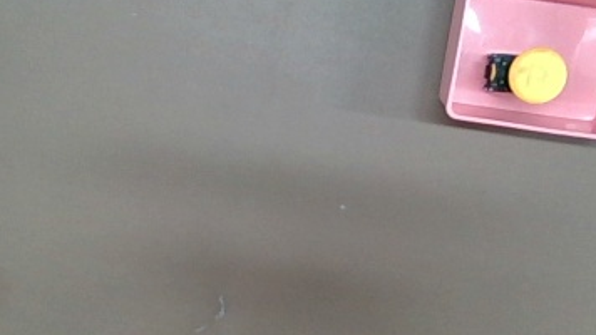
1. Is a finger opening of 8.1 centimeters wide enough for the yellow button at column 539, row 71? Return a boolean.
True
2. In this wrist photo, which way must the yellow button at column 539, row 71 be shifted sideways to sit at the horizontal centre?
Left.
